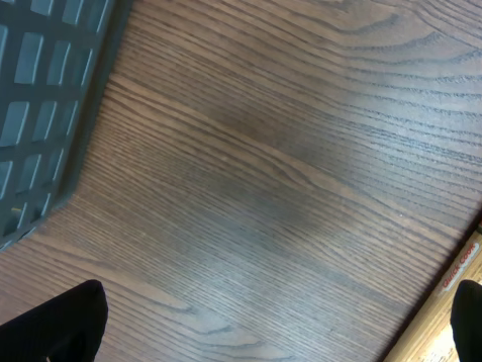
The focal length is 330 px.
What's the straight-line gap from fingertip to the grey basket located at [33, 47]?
Something like 173mm.
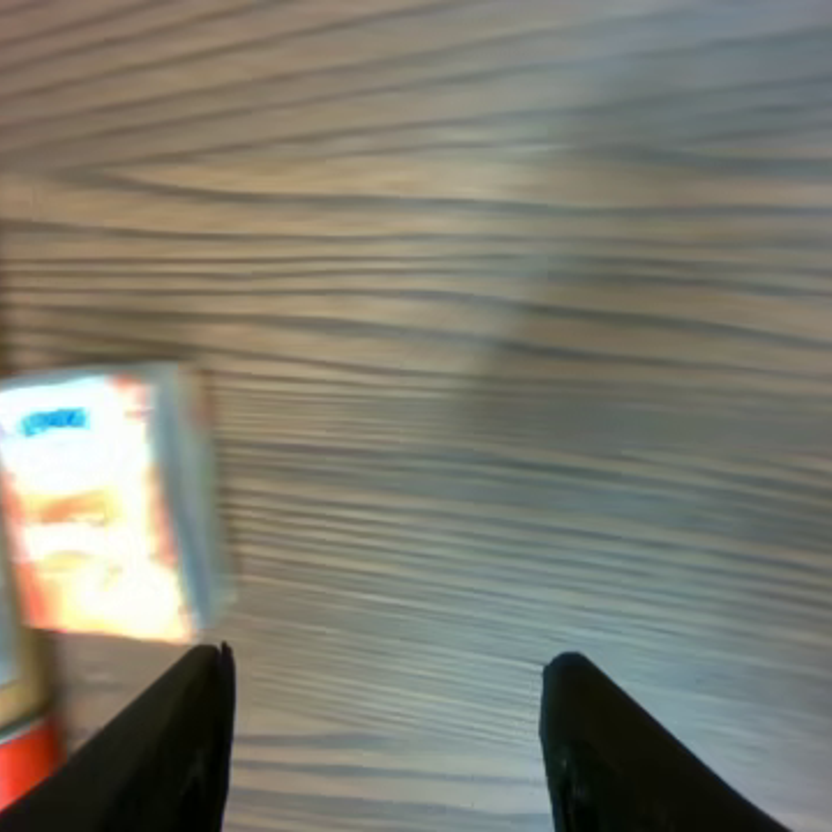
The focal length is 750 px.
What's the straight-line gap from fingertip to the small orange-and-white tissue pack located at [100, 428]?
Something like 122mm.
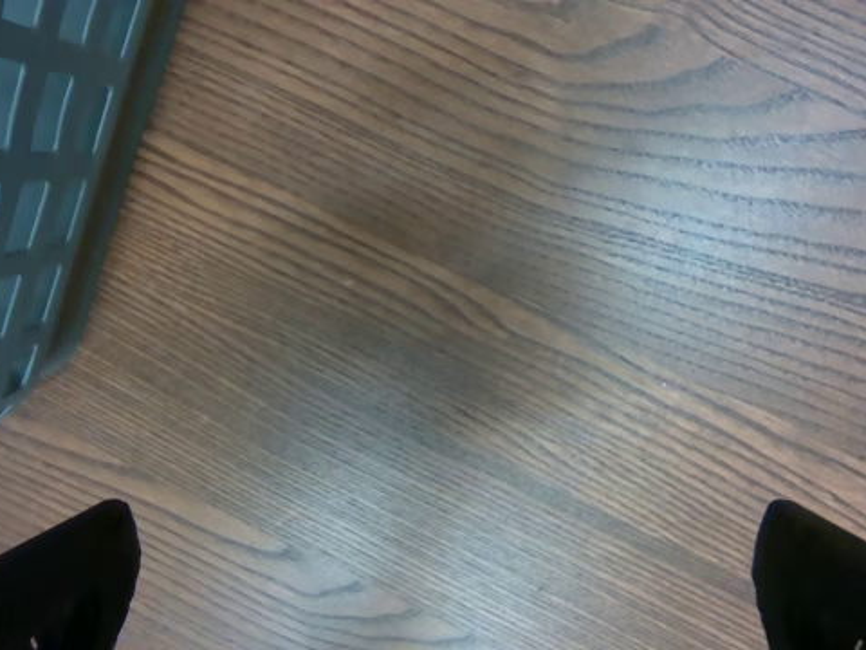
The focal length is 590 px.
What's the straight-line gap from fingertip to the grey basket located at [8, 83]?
Something like 174mm.
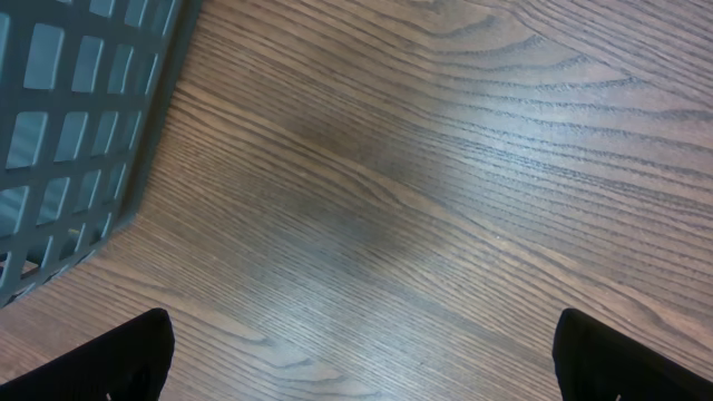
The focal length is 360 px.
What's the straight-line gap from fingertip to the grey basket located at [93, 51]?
Something like 173mm.
